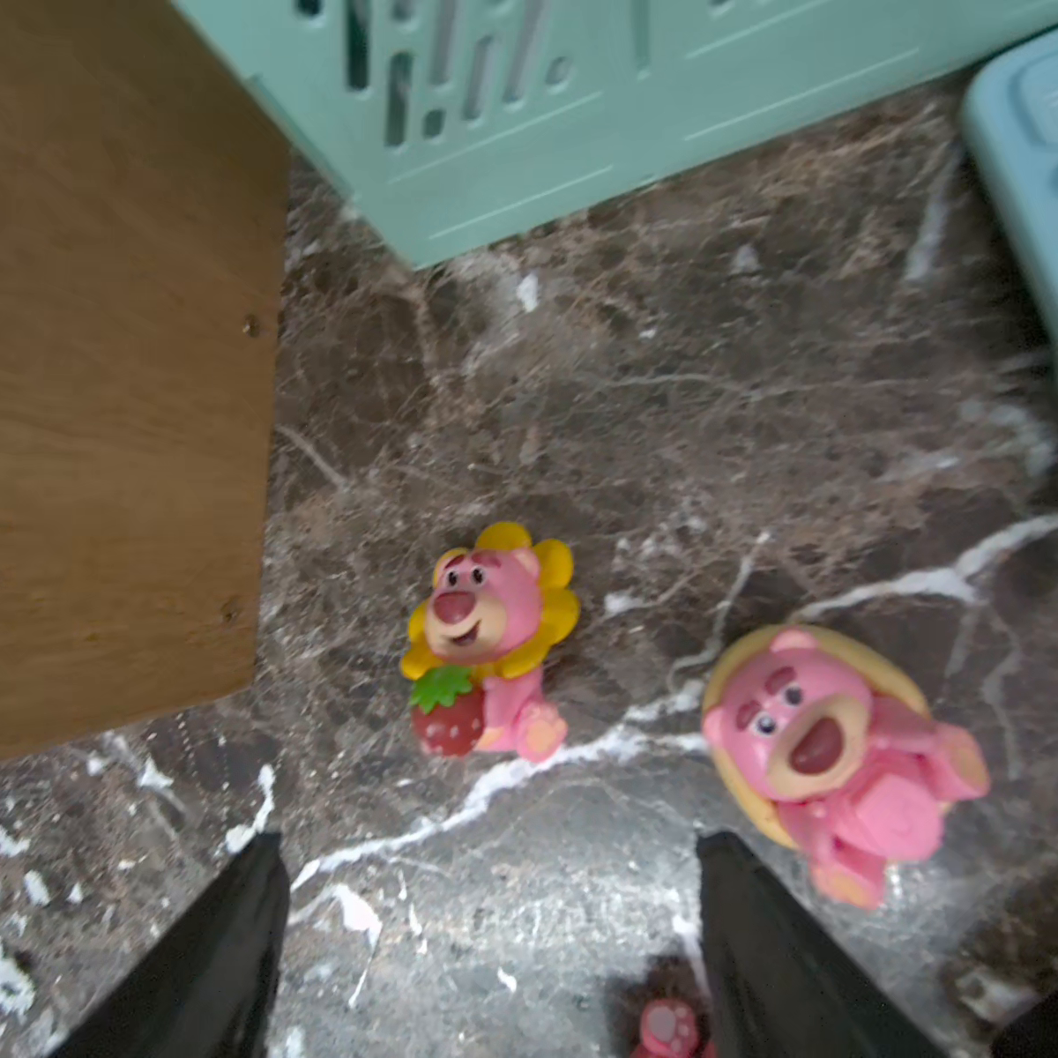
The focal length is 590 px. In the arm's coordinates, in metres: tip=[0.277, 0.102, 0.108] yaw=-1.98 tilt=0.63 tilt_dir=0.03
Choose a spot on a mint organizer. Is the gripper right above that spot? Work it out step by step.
Mint organizer: pixel (474, 115)
Where the gripper would land: (585, 735)
Gap right in the image ≈ -0.016 m
Gap up in the image ≈ 0.153 m
Image right, in the arm's axes = (cos(yaw), sin(yaw)) = (cos(-1.98), sin(-1.98)) = (-0.398, -0.917)
Image up, in the arm's axes = (-sin(yaw), cos(yaw)) = (0.917, -0.398)
Move = gap right × image right + gap up × image up = -0.016 × (-0.398, -0.917) + 0.153 × (0.917, -0.398) = (0.147, -0.046) m
Goal = tip + move = (0.277, 0.102) + (0.147, -0.046) = (0.424, 0.056) m
Length of the move = √(0.147² + (-0.046)²) = 0.154 m
Lined up (within 0.02 m)? 0.154 ≥ 0.02, so no
